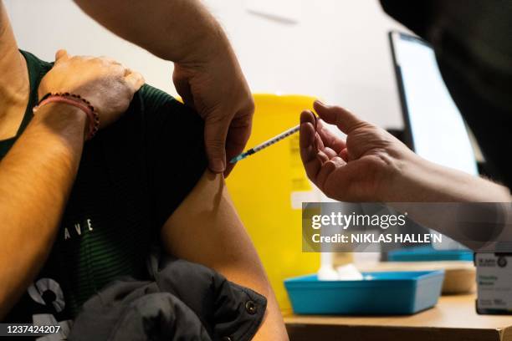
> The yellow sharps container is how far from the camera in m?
1.263
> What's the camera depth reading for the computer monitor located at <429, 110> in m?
1.629
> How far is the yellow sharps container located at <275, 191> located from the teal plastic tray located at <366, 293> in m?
0.174
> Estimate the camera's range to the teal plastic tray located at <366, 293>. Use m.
1.223
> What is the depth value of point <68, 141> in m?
0.970
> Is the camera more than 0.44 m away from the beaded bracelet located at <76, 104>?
Yes
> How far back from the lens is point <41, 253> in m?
0.922
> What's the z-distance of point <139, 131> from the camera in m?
1.063
